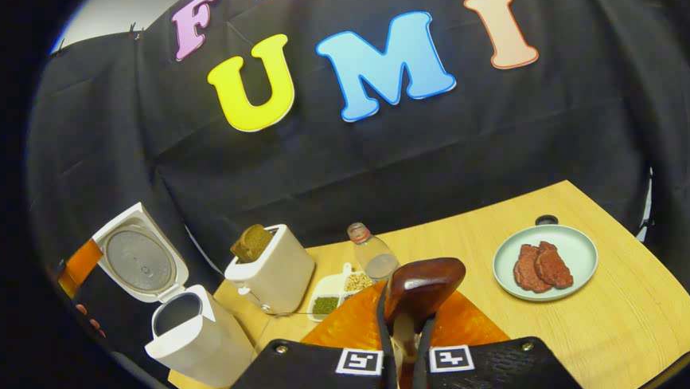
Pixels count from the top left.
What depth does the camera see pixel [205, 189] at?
92.8 cm.

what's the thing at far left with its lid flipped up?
It's a white appliance that looks like a small rice cooker.

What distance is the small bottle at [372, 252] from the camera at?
40.8 cm.

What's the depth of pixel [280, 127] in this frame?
78.7 cm.

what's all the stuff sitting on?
a light wood table

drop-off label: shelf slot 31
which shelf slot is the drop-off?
The drop-off is shelf slot 31.

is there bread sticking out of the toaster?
Yes, there's a brown slice poking out of the top.

